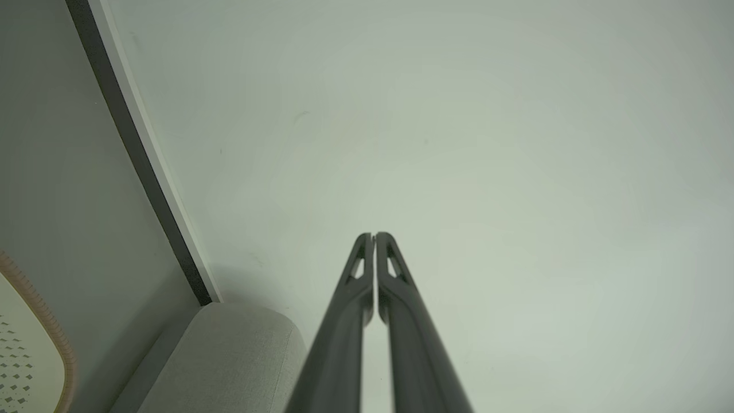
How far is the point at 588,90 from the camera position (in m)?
0.493

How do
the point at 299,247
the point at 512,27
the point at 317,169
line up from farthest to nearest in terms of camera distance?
1. the point at 299,247
2. the point at 317,169
3. the point at 512,27

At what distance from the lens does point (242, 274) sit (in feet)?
2.514

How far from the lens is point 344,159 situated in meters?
0.578

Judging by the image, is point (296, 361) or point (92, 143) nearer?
point (92, 143)

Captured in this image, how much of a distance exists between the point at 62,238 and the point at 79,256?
0.153 feet

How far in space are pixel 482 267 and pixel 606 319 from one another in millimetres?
491

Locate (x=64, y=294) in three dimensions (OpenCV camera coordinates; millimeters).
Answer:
(-511, 130, 445)

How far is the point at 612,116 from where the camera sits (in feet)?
1.686

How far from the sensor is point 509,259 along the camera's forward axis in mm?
716

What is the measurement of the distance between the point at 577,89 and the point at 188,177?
79.7 cm

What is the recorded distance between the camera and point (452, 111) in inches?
20.58

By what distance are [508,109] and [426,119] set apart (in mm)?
155

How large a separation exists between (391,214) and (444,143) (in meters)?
0.195

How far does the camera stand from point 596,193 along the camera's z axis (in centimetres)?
60.4

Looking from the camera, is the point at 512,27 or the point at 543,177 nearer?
the point at 512,27

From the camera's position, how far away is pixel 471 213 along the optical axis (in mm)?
646

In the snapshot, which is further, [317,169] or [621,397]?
[621,397]

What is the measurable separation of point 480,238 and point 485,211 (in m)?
0.078

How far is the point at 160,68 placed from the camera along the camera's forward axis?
487 mm

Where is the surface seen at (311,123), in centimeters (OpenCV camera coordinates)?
(-10.7, -18.4, 53.8)

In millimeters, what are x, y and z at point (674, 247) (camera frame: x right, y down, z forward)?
(789, 75, 672)

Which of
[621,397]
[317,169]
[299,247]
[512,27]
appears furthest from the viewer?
[621,397]
